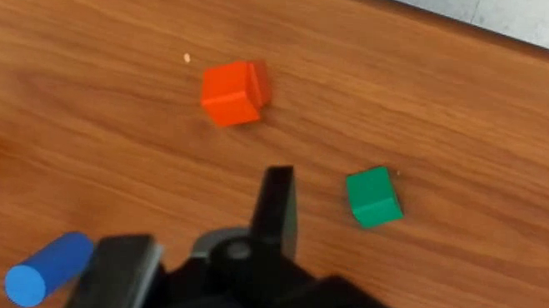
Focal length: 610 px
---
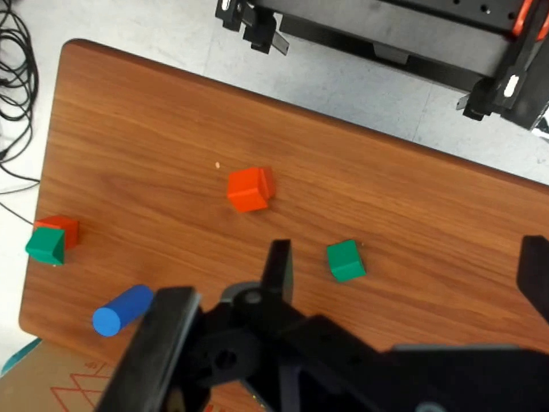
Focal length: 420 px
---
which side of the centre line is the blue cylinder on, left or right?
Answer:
Left.
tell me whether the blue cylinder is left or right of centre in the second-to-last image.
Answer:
Left.
